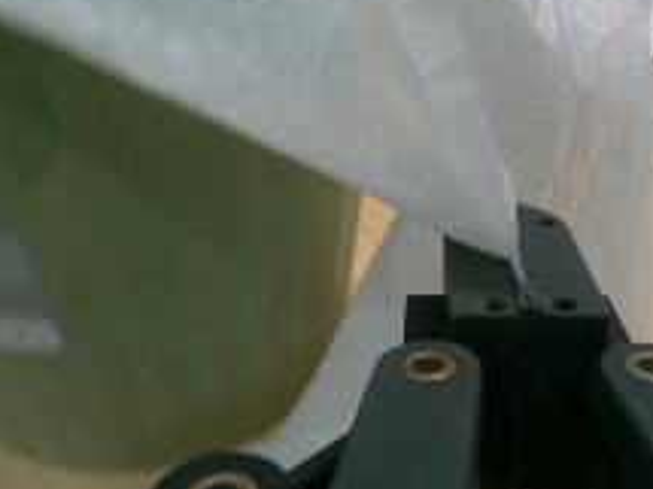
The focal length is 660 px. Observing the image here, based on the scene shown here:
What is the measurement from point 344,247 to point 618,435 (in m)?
0.202

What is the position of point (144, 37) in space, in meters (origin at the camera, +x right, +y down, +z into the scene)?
(-0.034, -0.040, 0.133)

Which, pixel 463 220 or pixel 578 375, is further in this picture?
pixel 463 220

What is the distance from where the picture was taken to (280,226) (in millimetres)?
214

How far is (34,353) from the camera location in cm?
21.5

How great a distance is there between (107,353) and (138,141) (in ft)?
0.249

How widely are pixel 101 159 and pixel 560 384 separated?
0.438 ft

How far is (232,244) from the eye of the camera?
0.207 m

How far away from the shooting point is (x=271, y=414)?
0.885 feet

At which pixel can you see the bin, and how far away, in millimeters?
(101, 268), 195 millimeters

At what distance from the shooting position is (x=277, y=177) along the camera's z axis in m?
0.202

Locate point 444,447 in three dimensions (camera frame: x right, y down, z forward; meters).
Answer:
(0.011, 0.018, 0.058)

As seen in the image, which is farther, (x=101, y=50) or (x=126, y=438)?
(x=126, y=438)

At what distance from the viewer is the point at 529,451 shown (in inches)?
3.10

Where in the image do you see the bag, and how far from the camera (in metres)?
[256, 41], 0.115 metres

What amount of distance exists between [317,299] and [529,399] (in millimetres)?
179

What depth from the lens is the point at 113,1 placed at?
0.133m

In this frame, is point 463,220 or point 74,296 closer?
point 463,220

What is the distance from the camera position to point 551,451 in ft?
0.255
